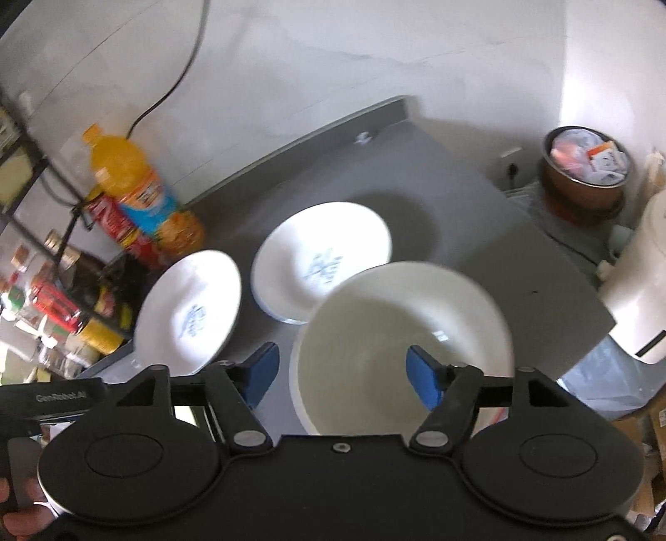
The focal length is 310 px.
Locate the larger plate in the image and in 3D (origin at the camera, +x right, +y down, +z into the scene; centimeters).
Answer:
(190, 308), at (-22.5, 5.2, 41.8)

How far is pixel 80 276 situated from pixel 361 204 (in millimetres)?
449

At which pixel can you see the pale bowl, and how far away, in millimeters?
[402,337], 259 millimeters

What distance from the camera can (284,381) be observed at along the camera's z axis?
318 millimetres

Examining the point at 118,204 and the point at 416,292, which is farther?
the point at 118,204

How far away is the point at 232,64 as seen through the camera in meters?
0.362

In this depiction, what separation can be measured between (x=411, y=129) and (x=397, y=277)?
1.263ft

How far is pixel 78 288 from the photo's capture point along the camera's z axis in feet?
1.086

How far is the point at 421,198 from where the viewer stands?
0.405 metres

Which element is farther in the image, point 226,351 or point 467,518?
point 226,351

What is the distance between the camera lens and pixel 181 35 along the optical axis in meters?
0.294

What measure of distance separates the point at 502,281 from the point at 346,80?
397 millimetres

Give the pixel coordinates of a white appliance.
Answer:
(641,287)

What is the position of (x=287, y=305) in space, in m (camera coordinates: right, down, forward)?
(-0.063, 0.036, 0.353)

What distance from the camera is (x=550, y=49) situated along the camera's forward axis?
18.93 inches

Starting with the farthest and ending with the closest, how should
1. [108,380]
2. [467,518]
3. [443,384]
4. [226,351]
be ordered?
[108,380], [226,351], [443,384], [467,518]

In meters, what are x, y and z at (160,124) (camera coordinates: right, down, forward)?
(-0.282, -0.232, 0.381)

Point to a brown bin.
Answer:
(585, 175)

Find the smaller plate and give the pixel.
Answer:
[323, 260]

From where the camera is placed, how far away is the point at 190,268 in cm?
43.4

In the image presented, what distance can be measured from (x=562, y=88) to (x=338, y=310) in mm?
897

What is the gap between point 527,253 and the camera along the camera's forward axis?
0.313m
